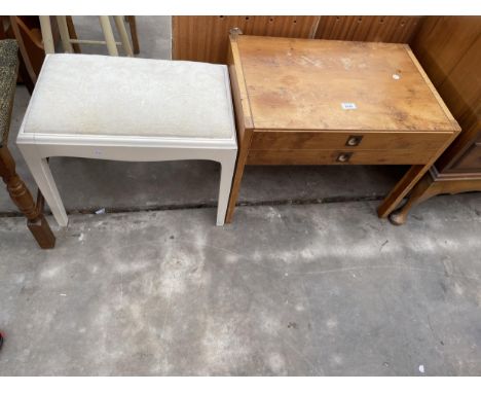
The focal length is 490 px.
The camera is separated from the white wooden frame at x=125, y=153 by 1.26m.
The distance from the cream upholstered cushion at x=131, y=97 to the table leg at x=238, y=169 is 0.35m.
The direct distance between the wooden lamp table at x=335, y=108 and the white wooden frame at x=125, y=153 works out to 0.57m.
The distance from the camera to the wooden lamp table is 1.32m.
Measured from the camera, the table leg at x=238, y=169 is 1.38m away.
Along the camera's viewing axis, the cream upholstered cushion is 1.28m out.
The spot at pixel x=241, y=138 sits 1.29m from the camera.
